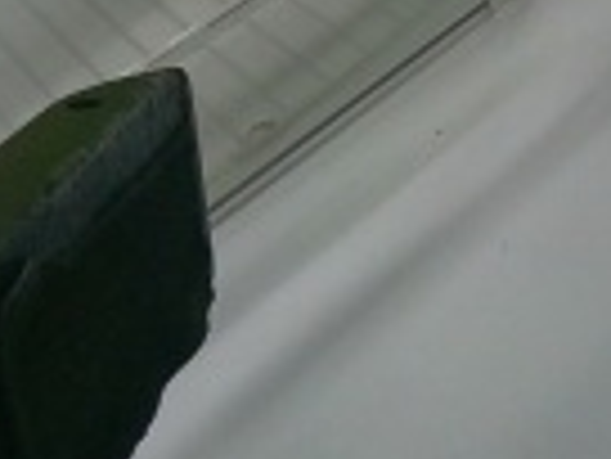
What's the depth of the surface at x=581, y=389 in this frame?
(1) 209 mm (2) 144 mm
(2)
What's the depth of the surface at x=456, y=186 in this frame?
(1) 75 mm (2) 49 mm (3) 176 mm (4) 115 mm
(3)
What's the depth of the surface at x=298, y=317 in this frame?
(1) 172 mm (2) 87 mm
(1)
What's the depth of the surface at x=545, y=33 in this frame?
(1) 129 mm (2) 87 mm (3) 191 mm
(3)
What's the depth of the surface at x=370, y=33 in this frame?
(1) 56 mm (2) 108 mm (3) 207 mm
(3)
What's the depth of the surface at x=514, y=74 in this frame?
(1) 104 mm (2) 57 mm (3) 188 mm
(3)
